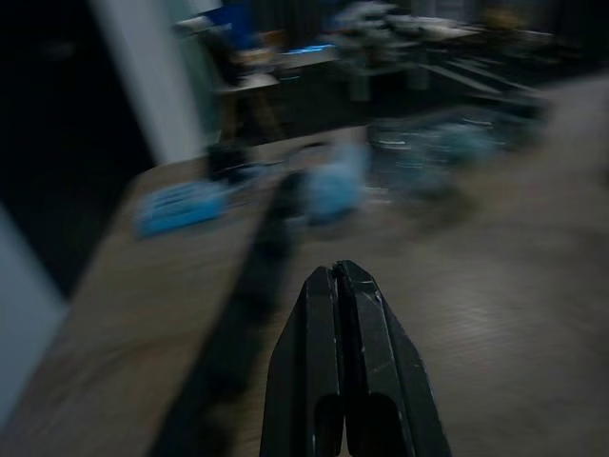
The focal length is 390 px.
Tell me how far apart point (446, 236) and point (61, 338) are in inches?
11.59

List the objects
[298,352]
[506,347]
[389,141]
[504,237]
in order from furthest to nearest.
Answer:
[389,141] > [504,237] > [506,347] > [298,352]

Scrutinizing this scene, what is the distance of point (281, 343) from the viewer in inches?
3.22

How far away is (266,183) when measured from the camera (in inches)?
15.81

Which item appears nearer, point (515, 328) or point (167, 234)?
point (515, 328)

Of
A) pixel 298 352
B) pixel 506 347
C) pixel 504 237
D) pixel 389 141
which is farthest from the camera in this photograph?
pixel 389 141

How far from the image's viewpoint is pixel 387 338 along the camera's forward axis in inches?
2.99

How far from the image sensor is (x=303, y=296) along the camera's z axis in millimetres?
92

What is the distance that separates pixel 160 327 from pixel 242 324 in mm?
77

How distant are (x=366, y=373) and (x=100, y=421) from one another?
0.214 meters

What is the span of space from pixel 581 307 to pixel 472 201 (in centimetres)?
13.4

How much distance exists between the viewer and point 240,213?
37.6cm

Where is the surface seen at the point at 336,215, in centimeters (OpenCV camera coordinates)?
(2.3, -1.0, 34.8)

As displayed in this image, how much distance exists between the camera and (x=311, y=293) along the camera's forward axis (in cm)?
9.1

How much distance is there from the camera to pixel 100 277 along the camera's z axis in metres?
0.331

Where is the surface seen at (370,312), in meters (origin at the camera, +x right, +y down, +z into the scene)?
(0.012, 0.018, 0.081)

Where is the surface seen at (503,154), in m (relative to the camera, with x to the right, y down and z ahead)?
(0.200, -0.074, 0.405)

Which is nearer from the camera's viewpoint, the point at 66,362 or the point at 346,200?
the point at 66,362

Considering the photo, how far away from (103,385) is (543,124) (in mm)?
500

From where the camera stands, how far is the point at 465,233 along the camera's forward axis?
1.000ft

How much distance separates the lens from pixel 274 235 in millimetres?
296

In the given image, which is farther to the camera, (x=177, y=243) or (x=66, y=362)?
(x=177, y=243)

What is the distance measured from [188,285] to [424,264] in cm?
17.9
